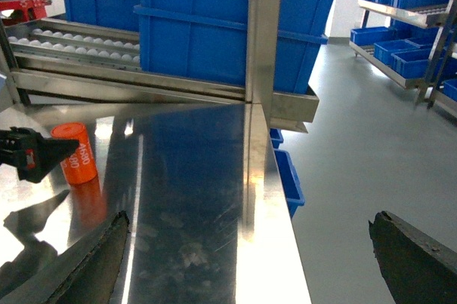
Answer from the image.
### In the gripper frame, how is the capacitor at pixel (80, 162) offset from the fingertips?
221 mm left / 167 mm down / 299 mm forward.

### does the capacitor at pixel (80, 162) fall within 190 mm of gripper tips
No.

